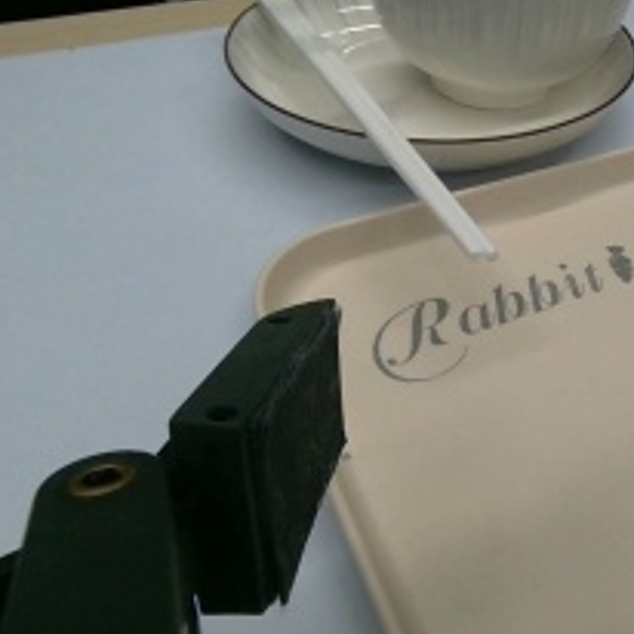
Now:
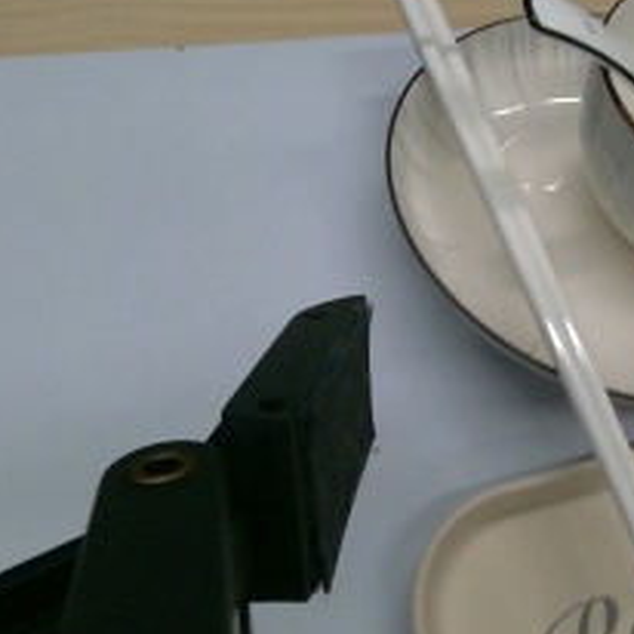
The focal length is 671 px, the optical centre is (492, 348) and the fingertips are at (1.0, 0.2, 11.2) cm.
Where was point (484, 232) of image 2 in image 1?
[329, 101]
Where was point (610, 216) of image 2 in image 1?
[429, 70]
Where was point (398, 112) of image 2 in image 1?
[233, 30]
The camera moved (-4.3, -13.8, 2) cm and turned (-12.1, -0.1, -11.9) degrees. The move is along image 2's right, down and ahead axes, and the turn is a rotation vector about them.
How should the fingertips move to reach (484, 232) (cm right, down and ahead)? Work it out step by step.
In image 1: (329, 101)
Lens distortion: small
With the camera's turn undone = (329, 101) rotated by (12.1, 0.1, 11.9) degrees = (388, -108)
Disparity in y = -108 − 232 = -340 px
Pixels from centre = -108 − 348 = -456 px
Depth = (focal length × move down − pixels from centre × move ahead) ÷ disparity = (671 × (-13.8) − (-456) × 2) ÷ (-340) = (-9259.8 − (-912)) ÷ (-340) = -8347.8 ÷ (-340) = 24.6 cm
Right of the camera = (x − centre x) × depth ÷ focal length = (484 − 492) × 24.6 ÷ 671 = -0.3 cm
Down from the camera = (y − centre y) × depth ÷ focal length = (232 − 348) × 24.6 ÷ 671 = -4.3 cm
From the fingertips = (right, down, depth) − fingertips = (-0.3, -4.3, 24.6) − (1.0, 0.2, 11.2) = (-1.3, -4.5, 13.4) cm
Would the fingertips close on that exact spot? no
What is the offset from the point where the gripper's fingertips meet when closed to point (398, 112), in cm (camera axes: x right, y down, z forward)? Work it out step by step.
In image 1: (233, 30)
Lens distortion: small
With the camera's turn undone = (233, 30) rotated by (12.1, 0.1, 11.9) degrees = (294, -222)
Disparity in y = -222 − 112 = -334 px
Pixels from centre = -222 − 348 = -570 px
Depth = (focal length × move down − pixels from centre × move ahead) ÷ disparity = (671 × (-13.8) − (-570) × 2) ÷ (-334) = (-9259.8 − (-1140)) ÷ (-334) = -8119.8 ÷ (-334) = 24.3 cm
Right of the camera = (x − centre x) × depth ÷ focal length = (398 − 492) × 24.3 ÷ 671 = -3.4 cm
Down from the camera = (y − centre y) × depth ÷ focal length = (112 − 348) × 24.3 ÷ 671 = -8.5 cm
From the fingertips = (right, down, depth) − fingertips = (-3.4, -8.5, 24.3) − (1.0, 0.2, 11.2) = (-4.4, -8.7, 13.1) cm
Would the fingertips close on that exact spot? no
